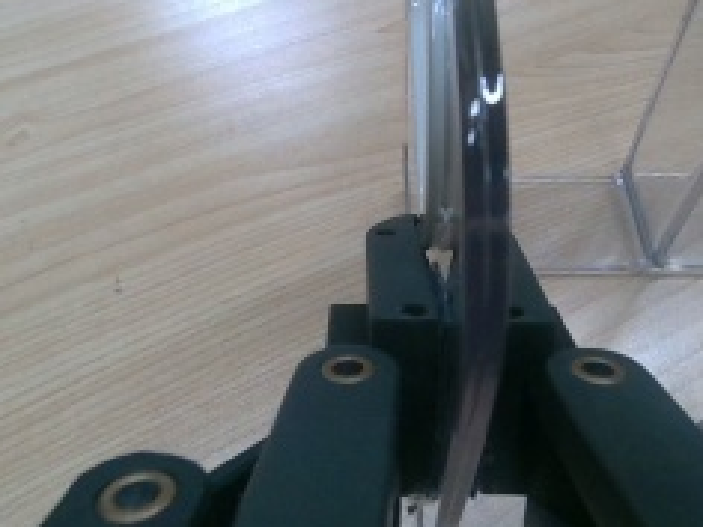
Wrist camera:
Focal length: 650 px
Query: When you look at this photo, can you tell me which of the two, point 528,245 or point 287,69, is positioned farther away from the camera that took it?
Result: Point 287,69
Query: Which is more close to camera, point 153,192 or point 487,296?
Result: Point 487,296
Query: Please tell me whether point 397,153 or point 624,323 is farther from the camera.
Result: Point 397,153
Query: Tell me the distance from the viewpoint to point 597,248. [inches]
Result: 8.4 inches
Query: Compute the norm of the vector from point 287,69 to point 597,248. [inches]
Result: 5.8 inches
